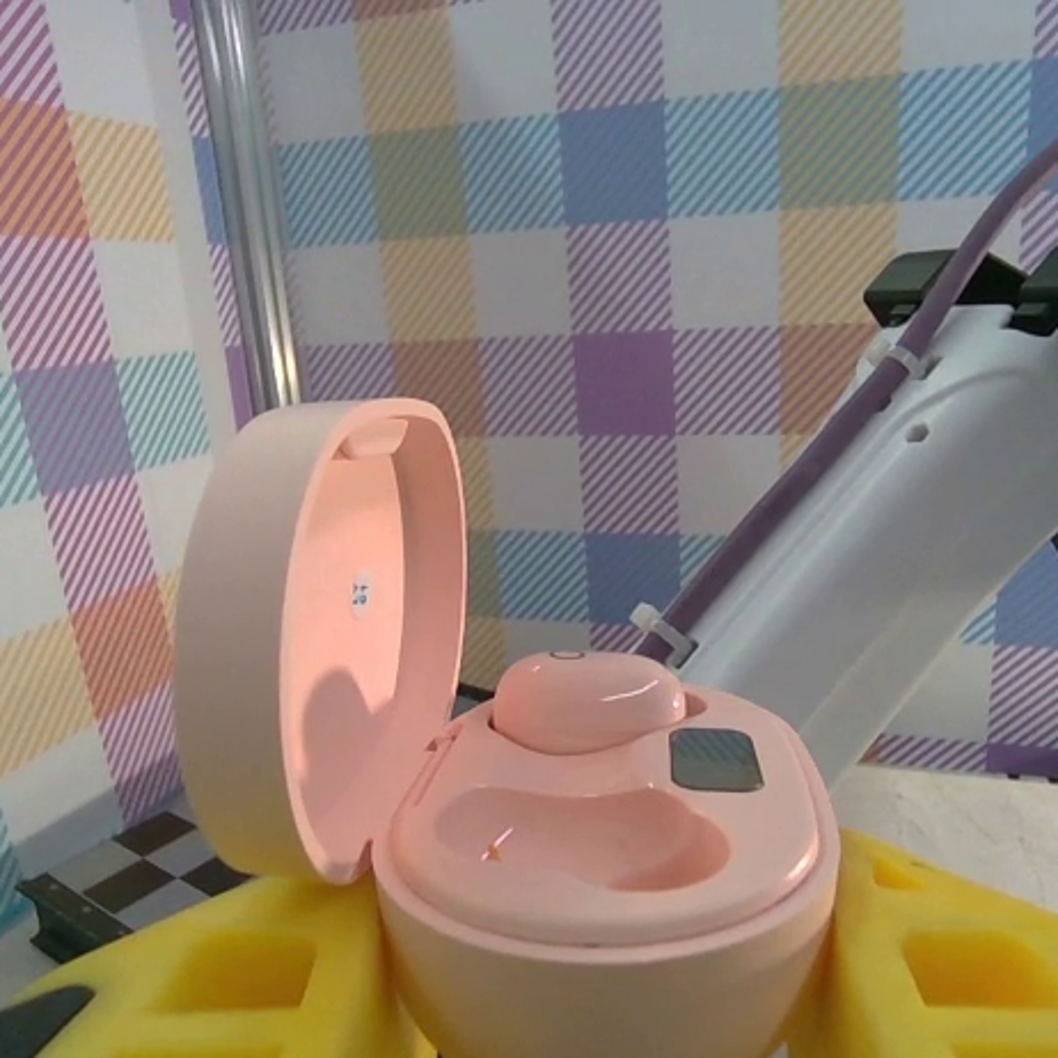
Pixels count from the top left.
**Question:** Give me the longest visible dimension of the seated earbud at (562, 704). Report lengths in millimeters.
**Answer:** 20 millimeters

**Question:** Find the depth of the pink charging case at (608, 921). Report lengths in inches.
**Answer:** 2.3 inches

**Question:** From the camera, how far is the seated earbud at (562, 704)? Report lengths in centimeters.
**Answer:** 8.9 centimeters

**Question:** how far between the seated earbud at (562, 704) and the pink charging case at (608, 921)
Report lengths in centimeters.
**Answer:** 3.1 centimeters

